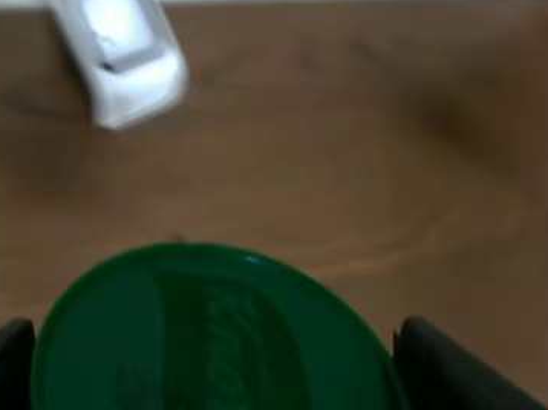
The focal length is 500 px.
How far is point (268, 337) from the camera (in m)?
0.087
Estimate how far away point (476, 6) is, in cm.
74.1
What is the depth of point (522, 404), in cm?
6.2
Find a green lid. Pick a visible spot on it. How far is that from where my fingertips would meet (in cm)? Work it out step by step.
Where the fingertips would meet: pixel (201, 349), depth ~ 9.5 cm
Green lid: pixel (204, 351), depth ~ 8.3 cm
Ahead = object depth - fingertip depth = 8.3 - 9.5 = -1.2 cm
Right of the fingertips ~ 0.1 cm
Down from the fingertips ~ -0.4 cm
Total distance = sqrt(ahead**2 + right**2 + down**2) = sqrt((-1.2)**2 + 0.1**2 + (-0.4)**2) = 1.3 cm
